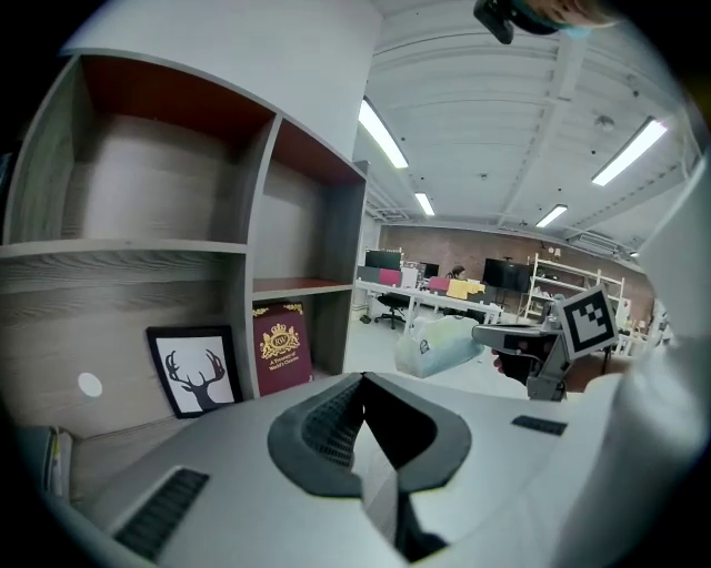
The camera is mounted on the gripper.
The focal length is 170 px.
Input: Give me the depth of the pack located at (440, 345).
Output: approx. 0.217 meters
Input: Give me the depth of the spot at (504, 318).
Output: approx. 3.378 meters
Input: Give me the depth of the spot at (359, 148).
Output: approx. 2.172 meters
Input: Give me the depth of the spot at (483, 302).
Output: approx. 1.879 meters
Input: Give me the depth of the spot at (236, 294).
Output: approx. 0.219 meters
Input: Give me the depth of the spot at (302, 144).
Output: approx. 0.244 meters
